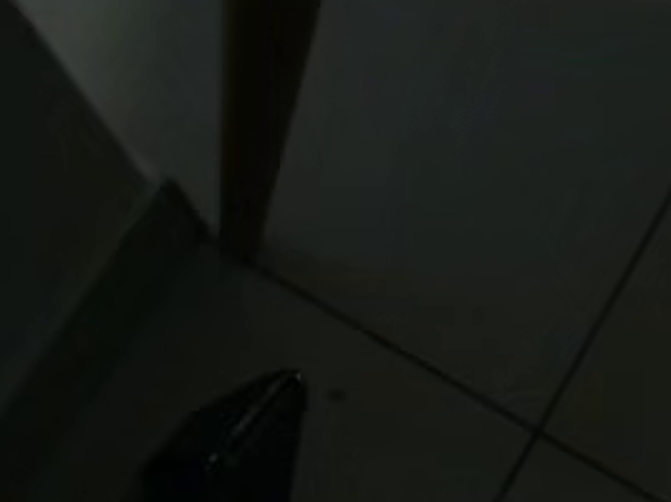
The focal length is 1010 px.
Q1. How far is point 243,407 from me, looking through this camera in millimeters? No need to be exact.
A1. 104 mm

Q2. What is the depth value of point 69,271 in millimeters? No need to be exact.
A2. 612 mm

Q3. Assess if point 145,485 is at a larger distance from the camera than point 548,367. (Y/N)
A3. N

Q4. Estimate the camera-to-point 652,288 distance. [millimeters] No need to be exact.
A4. 687 mm

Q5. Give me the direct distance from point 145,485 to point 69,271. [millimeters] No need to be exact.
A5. 539 mm

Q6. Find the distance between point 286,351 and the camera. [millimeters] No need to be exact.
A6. 699 mm

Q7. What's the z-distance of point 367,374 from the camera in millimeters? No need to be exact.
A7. 689 mm

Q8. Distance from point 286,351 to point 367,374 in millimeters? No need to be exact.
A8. 57 mm

